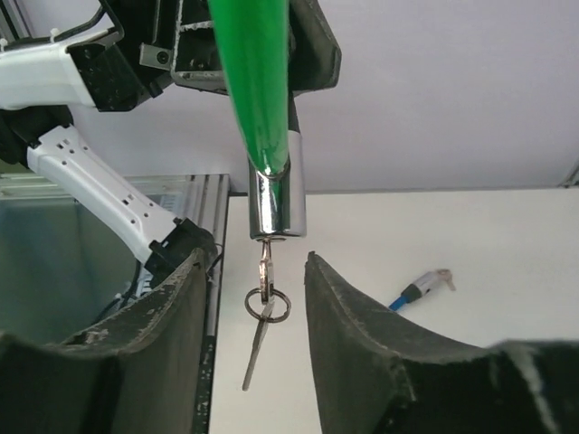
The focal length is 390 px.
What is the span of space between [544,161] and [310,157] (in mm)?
472

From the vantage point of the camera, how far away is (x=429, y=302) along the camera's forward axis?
59.9 cm

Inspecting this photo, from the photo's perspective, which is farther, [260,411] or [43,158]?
[260,411]

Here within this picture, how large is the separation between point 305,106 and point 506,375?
2.324ft

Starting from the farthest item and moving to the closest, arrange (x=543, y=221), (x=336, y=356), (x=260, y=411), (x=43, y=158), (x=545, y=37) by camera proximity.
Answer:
(x=543, y=221) > (x=545, y=37) > (x=260, y=411) > (x=43, y=158) > (x=336, y=356)

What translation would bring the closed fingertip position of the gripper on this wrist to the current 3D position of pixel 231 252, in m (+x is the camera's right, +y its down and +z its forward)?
(-0.088, 0.044, 0.512)

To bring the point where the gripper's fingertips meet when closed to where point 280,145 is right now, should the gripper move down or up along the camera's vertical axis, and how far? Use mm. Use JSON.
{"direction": "up", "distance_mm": 37}

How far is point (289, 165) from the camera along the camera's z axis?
13.8 centimetres

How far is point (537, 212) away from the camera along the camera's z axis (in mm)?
745

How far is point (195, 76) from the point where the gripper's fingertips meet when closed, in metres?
0.091

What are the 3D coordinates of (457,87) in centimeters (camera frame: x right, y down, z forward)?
(29.1, -22.7, 70.1)

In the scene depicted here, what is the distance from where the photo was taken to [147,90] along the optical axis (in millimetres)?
299

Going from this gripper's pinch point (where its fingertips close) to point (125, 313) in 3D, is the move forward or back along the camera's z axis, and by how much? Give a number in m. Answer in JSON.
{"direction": "back", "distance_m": 0.061}

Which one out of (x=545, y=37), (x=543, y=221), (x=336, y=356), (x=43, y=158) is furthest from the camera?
(x=543, y=221)

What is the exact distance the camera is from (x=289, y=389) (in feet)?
1.639

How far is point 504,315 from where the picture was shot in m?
0.587

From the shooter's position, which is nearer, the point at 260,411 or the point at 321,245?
the point at 260,411

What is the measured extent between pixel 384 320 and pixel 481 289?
1.980 feet

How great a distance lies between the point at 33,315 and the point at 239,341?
0.319 metres

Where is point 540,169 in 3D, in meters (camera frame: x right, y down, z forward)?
(0.513, -0.098, 0.835)

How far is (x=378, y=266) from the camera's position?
0.646 meters

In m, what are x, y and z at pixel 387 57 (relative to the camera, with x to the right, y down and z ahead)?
(0.161, -0.264, 0.656)

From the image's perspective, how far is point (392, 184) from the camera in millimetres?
845

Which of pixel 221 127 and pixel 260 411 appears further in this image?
pixel 221 127

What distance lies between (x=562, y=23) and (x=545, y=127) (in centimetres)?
19.6

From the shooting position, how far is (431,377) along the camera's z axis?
0.156 ft

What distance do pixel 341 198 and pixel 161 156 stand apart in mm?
369
